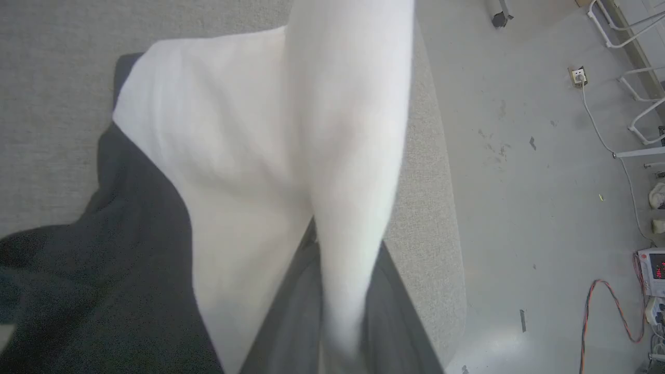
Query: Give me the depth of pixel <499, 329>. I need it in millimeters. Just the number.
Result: 730
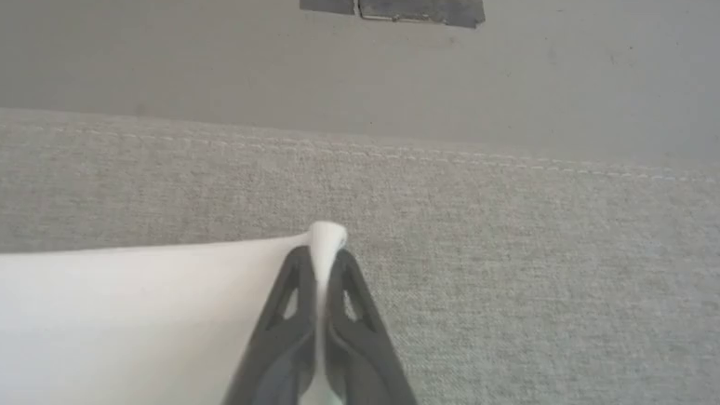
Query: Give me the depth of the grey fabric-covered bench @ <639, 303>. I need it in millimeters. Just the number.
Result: 155
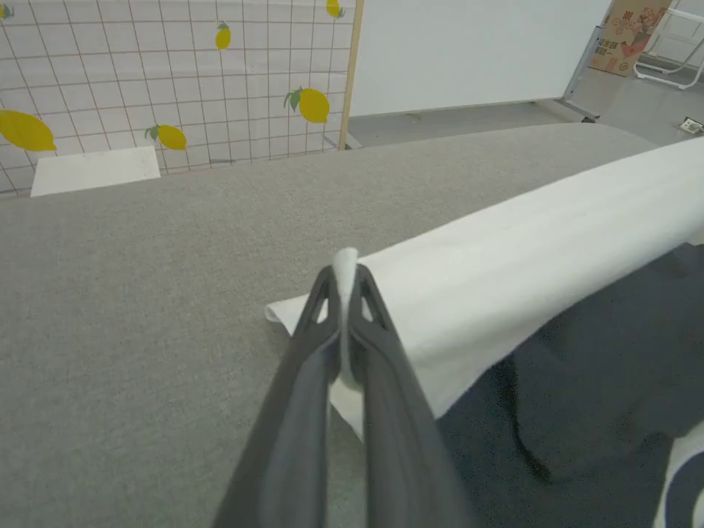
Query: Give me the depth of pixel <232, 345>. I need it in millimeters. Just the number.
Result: 214
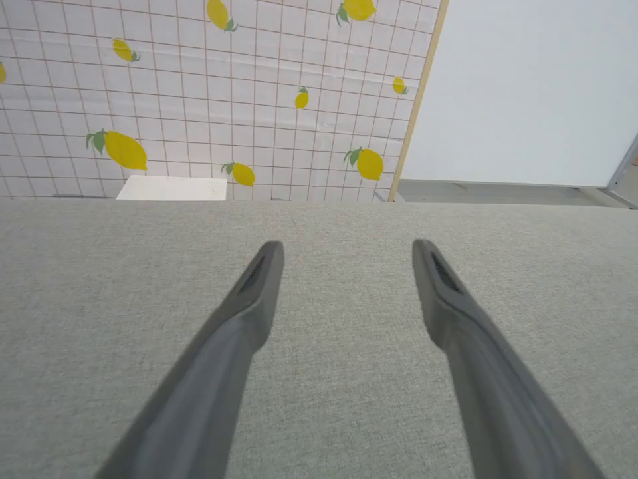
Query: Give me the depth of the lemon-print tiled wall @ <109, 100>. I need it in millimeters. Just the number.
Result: 683
